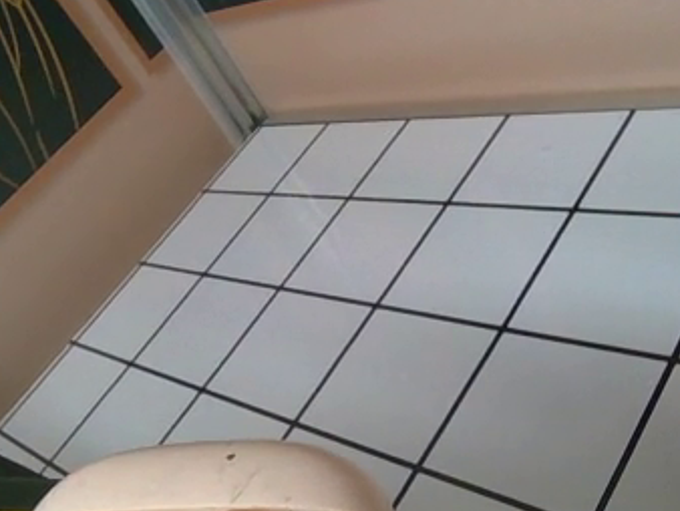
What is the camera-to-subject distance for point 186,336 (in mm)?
626

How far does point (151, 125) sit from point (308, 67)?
177mm

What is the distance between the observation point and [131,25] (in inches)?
32.03

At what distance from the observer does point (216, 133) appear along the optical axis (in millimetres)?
893

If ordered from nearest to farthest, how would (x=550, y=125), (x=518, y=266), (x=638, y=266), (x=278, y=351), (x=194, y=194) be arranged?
(x=638, y=266), (x=518, y=266), (x=278, y=351), (x=550, y=125), (x=194, y=194)

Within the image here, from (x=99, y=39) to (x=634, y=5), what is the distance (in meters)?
0.498

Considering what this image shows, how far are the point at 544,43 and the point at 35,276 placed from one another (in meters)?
0.503

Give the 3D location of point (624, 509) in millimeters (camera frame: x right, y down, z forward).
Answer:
(127, 114, 357)

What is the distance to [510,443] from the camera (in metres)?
0.411

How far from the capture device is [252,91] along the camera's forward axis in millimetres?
890

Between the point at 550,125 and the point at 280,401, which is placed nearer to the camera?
the point at 280,401

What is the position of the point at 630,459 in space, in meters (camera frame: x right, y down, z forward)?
(0.136, 0.096, 0.374)

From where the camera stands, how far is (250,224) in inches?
27.83

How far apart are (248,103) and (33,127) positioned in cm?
24.4

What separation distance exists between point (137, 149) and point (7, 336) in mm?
233

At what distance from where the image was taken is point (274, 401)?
0.521 m

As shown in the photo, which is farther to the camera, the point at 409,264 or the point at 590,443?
the point at 409,264

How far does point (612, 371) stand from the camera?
0.415m

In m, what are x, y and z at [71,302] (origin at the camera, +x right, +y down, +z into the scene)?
(-0.268, 0.047, 0.776)

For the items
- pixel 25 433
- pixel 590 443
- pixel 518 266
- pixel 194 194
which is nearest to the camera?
pixel 590 443

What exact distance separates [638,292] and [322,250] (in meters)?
0.253

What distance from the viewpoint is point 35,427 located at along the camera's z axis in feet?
2.087

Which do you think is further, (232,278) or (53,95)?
(53,95)
